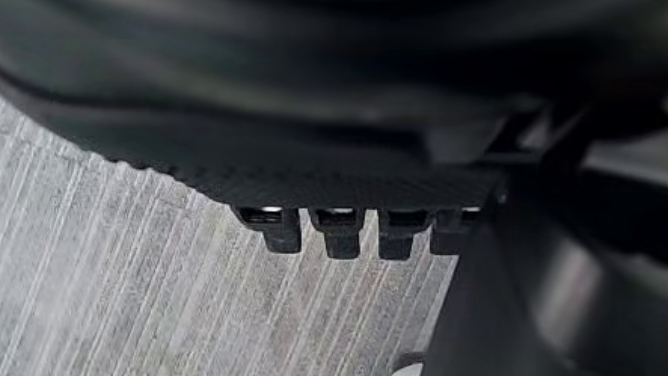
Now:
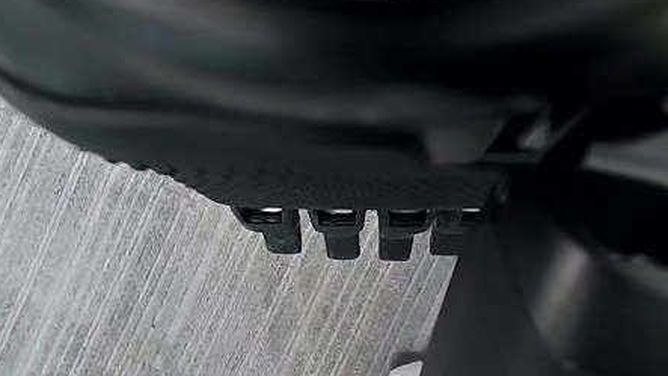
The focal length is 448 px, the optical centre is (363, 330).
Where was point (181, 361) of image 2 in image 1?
[185, 370]
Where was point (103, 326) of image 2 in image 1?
[106, 339]
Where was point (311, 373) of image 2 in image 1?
out of view
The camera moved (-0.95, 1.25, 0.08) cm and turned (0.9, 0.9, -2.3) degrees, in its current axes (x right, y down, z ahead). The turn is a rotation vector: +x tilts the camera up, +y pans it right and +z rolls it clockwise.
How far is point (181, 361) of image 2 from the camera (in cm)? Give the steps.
Match in image 1: (185, 370)
Lens distortion: small
Corrected for the turn = (185, 370) rotated by (-0.9, -0.9, 2.3) degrees = (175, 370)
Shift in y = 370 − 361 = 9 px, too small to triangulate
Depth by eye ≈ 59.2 cm
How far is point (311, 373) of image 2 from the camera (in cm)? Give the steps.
Match in image 1: out of view, so can't triangulate
Depth by eye ≈ 59.0 cm
